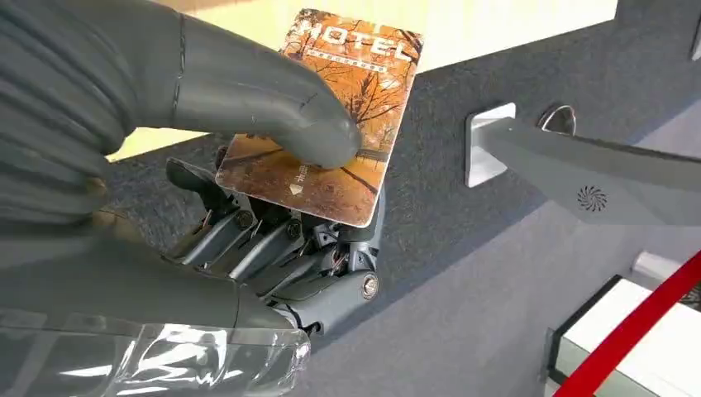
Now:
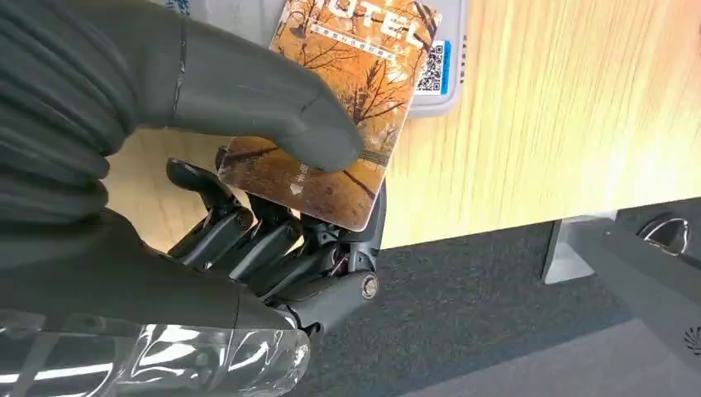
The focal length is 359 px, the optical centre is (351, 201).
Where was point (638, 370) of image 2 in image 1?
[557, 244]
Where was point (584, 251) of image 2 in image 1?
[494, 149]
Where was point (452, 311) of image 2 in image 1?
[394, 232]
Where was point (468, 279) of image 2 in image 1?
[401, 199]
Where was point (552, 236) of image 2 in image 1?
[466, 143]
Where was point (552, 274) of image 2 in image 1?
[473, 177]
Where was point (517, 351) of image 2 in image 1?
[459, 253]
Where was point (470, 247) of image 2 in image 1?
[397, 169]
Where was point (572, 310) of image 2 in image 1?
[496, 206]
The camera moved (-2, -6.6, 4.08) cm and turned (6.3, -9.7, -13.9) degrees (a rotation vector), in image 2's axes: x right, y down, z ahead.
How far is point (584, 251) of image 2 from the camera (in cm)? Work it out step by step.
In image 1: (494, 149)
Lens distortion: small
With the camera's turn undone = (494, 149) rotated by (-6.3, 9.7, 13.9) degrees = (573, 232)
Shift in y = 232 - 251 = -19 px
Pixels from centre = 232 - 201 = 31 px
Depth = (focal length × move down - pixels from centre × move ahead) / shift = (359 × (-6.6) - 31 × 4.08) / (-19) = (-2369.4 - 126.48) / (-19) = -2495.88 / (-19) = 131.4 cm
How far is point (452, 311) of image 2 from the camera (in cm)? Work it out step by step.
In image 1: (394, 232)
Lens distortion: small
With the camera's turn undone = (394, 232) rotated by (-6.3, 9.7, 13.9) degrees = (444, 291)
Shift in y = 291 - 311 = -20 px
Pixels from centre = 291 - 201 = 90 px
Depth = (focal length × move down - pixels from centre × move ahead) / shift = (359 × (-6.6) - 90 × 4.08) / (-20) = (-2369.4 - 367.2) / (-20) = -2736.6 / (-20) = 136.8 cm
